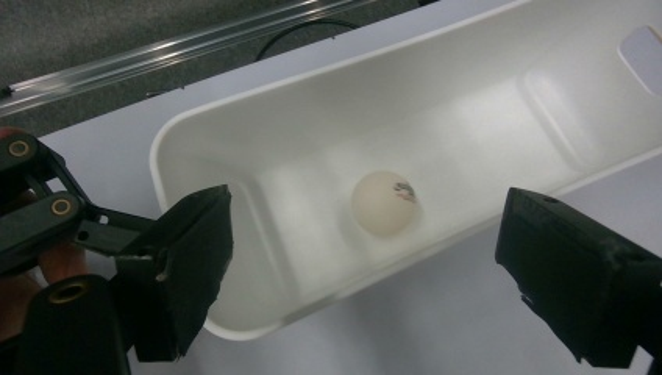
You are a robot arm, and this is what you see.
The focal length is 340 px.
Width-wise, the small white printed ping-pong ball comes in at 4.4 cm.
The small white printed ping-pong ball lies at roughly 23.3 cm from the camera.
